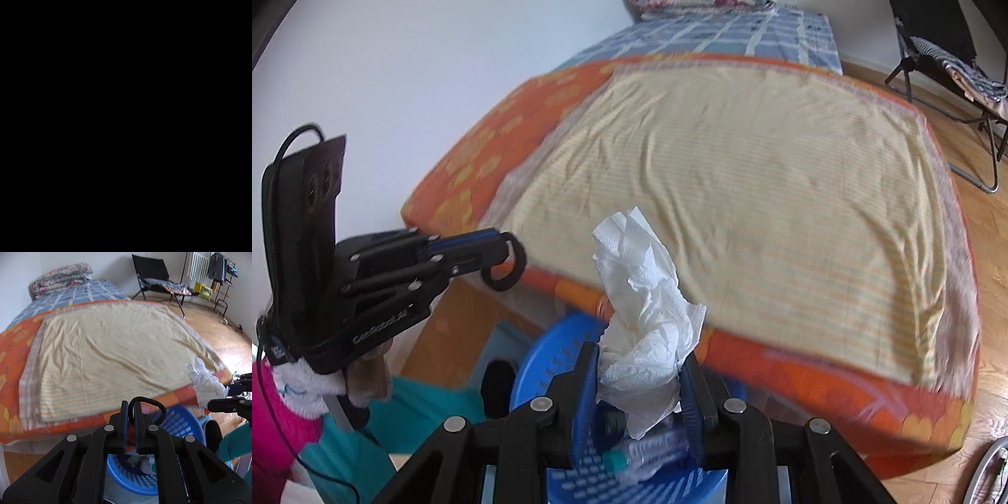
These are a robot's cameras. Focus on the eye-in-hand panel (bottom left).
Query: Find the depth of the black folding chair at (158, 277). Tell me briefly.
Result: 46.3 inches.
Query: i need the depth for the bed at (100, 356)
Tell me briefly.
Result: Depth: 11.4 inches.
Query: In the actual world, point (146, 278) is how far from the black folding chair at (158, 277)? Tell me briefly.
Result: Estimated: 12.9 inches.
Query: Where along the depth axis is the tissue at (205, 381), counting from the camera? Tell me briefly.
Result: 5.3 inches.
